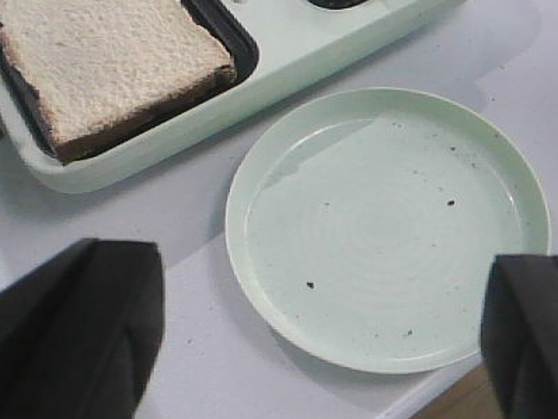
**Question:** Can you tell how much farther the camera is from pixel (55, 182) than from pixel (541, 360)?
A: 0.135 m
B: 0.298 m
C: 0.444 m
D: 0.201 m
**Answer:** B

**Question:** What is the distance between the camera and pixel (83, 366)?
A: 0.021 m
B: 0.087 m
C: 0.042 m
**Answer:** B

**Question:** From the camera, how far is pixel (306, 306)?
A: 0.387 m
B: 0.186 m
**Answer:** A

**Question:** Which is farther away in this picture, pixel (527, 327) or pixel (114, 220)?
A: pixel (527, 327)
B: pixel (114, 220)
**Answer:** B

**Question:** Depth to pixel (208, 132), please.
A: 1.242 m
B: 2.141 m
C: 0.720 m
D: 0.418 m
**Answer:** D

**Question:** how far is it pixel (114, 220) to pixel (83, 366)
A: 0.569 m
B: 0.350 m
**Answer:** B

